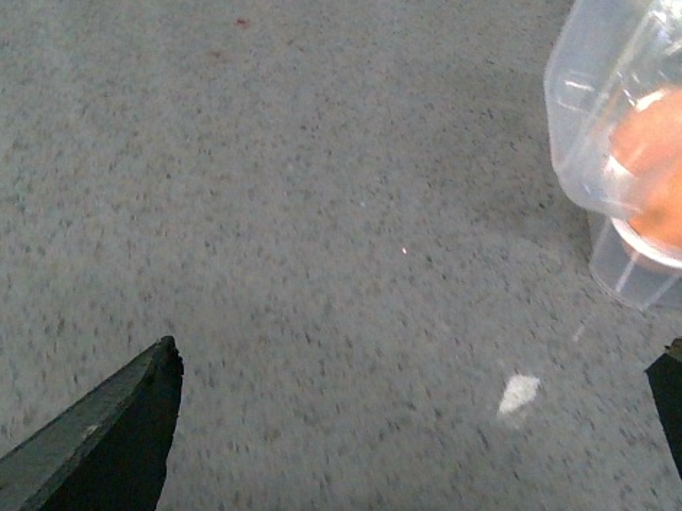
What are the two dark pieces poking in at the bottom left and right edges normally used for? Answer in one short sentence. They are gripper fingers, used for grasping and holding objects.
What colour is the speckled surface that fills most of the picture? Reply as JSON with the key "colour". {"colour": "grey"}
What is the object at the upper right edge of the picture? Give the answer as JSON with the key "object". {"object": "clear plastic container"}
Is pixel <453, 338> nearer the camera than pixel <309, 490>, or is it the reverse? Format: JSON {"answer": "pixel <309, 490>"}
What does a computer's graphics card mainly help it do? Render images and video
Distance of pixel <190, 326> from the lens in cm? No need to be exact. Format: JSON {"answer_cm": 22}
